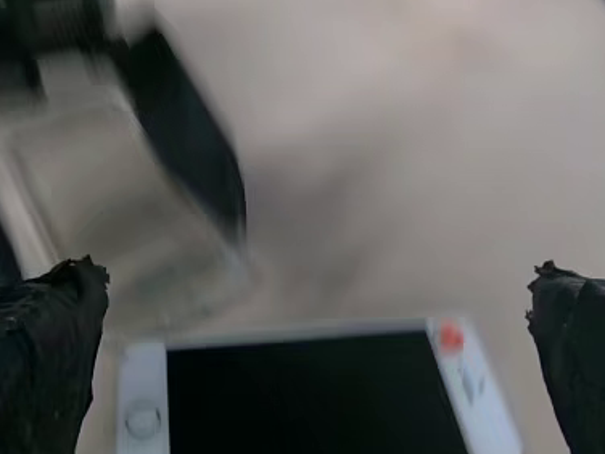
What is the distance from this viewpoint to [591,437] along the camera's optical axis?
0.086 m

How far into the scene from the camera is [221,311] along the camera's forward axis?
8.39 inches

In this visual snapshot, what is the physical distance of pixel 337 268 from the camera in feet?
0.752

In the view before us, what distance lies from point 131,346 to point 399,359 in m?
0.086

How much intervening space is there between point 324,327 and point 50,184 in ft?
0.402

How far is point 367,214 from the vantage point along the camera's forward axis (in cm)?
24.7

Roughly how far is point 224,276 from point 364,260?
2.00 inches

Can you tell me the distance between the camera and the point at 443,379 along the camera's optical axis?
203 millimetres

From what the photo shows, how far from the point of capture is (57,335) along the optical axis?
0.077 meters

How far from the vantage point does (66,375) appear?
8.0cm

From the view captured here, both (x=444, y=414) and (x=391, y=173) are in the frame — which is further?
(x=391, y=173)

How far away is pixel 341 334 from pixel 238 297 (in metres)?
0.037

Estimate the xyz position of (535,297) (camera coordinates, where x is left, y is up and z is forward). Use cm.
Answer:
(-3.7, -1.1, 10.5)

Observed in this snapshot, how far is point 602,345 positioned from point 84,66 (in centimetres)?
14.7

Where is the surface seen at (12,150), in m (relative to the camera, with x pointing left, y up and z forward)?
(0.120, 0.032, 0.255)

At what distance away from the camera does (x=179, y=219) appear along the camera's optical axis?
0.783 feet

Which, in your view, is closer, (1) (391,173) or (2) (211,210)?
(2) (211,210)

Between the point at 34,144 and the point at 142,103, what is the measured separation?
0.336 feet

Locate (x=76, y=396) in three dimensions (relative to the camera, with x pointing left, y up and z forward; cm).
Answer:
(3.1, -2.3, 8.4)

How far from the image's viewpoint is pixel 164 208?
0.242 metres

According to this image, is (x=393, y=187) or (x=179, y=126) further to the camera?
(x=393, y=187)
